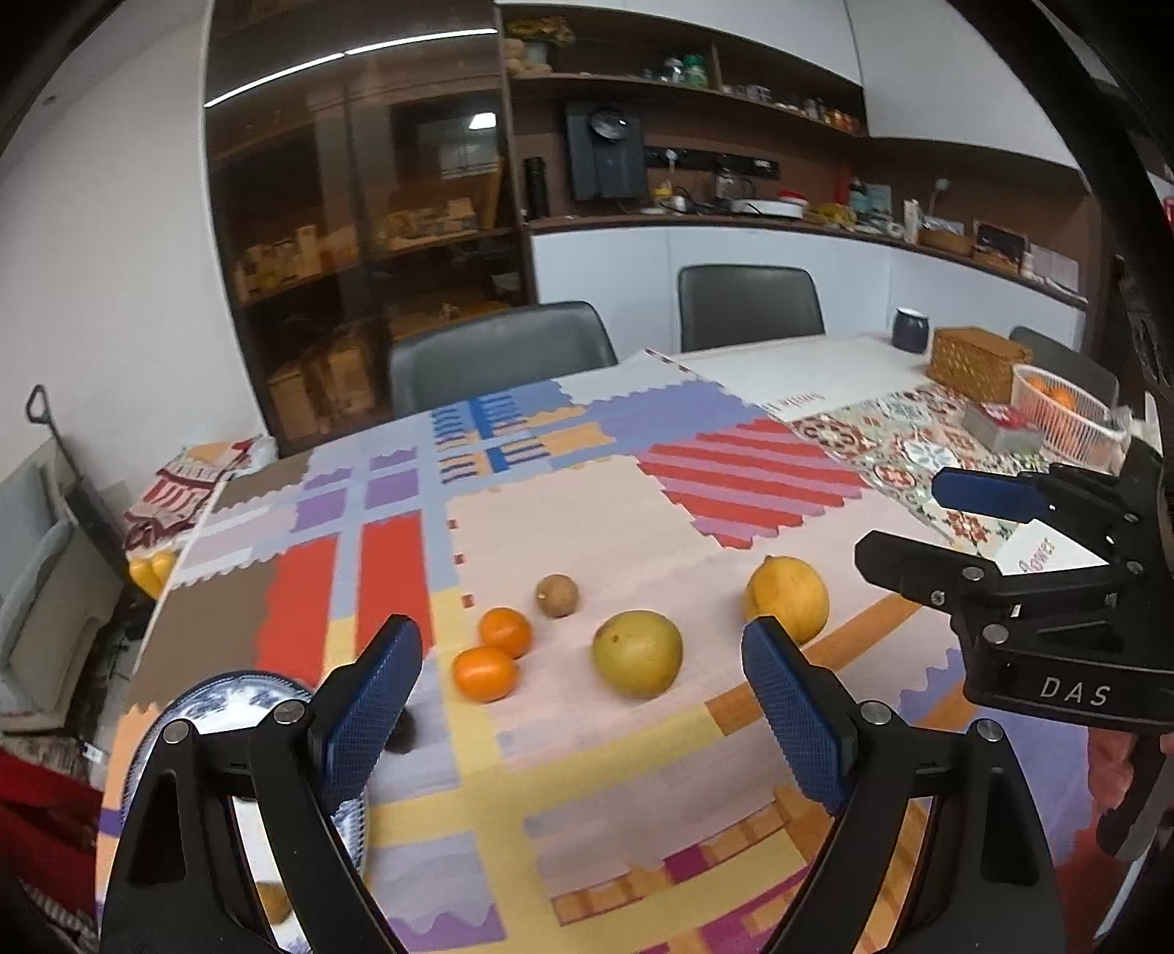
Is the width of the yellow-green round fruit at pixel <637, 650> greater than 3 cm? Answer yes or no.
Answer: yes
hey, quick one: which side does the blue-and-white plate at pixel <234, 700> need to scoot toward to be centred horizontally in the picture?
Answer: right
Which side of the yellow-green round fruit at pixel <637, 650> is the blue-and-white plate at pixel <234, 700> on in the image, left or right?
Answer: left
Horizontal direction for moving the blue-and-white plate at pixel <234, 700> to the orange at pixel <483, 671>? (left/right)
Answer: right
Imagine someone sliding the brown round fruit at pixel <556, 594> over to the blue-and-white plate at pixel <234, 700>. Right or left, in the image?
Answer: left
